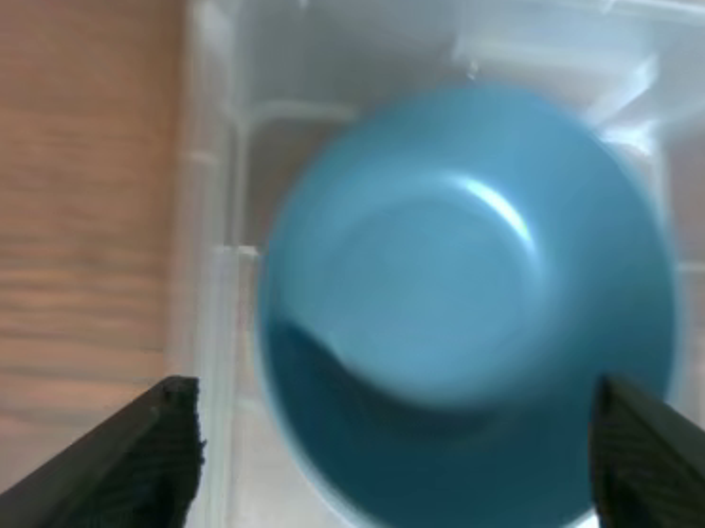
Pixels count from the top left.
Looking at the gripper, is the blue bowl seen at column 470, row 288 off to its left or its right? Right
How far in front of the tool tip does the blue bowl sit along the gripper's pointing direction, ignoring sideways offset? 0.181 m
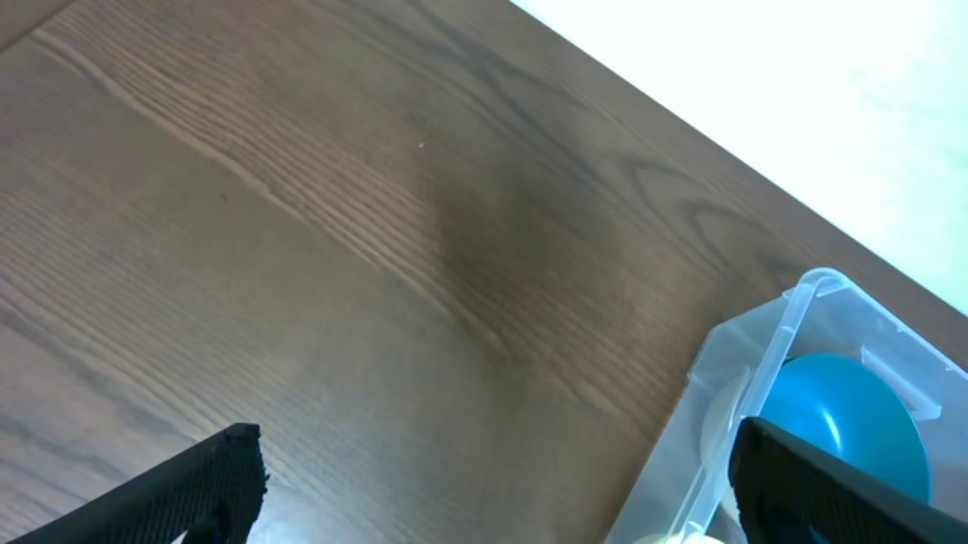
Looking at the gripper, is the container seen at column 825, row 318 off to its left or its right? Right
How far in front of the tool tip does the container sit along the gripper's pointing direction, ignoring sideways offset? 0.279 m
